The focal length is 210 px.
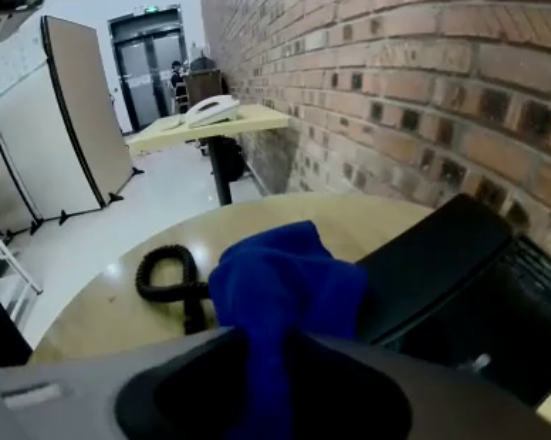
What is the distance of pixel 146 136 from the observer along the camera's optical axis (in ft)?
2.282

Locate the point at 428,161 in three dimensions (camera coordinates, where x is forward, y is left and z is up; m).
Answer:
(0.343, -0.281, 0.109)

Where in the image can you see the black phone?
(490, 286)

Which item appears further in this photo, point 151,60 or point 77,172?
point 151,60

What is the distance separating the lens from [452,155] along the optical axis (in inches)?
11.50

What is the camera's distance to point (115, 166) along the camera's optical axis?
2062 mm

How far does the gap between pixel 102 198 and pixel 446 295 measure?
2490 millimetres

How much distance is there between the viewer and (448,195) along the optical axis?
0.318 meters

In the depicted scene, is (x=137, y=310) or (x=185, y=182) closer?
(x=137, y=310)

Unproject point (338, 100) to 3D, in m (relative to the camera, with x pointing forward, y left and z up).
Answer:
(0.548, -0.179, 0.338)

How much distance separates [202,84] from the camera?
7.003ft

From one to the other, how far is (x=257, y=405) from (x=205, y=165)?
8.643 feet

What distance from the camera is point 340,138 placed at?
0.595 meters

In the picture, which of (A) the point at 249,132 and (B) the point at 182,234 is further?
(A) the point at 249,132

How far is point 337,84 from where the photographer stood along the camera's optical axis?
0.528 meters

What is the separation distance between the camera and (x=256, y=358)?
0.317 ft

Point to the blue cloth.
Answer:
(281, 283)

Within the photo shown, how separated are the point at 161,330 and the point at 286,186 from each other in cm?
104.9

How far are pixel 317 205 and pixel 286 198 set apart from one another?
0.162 feet
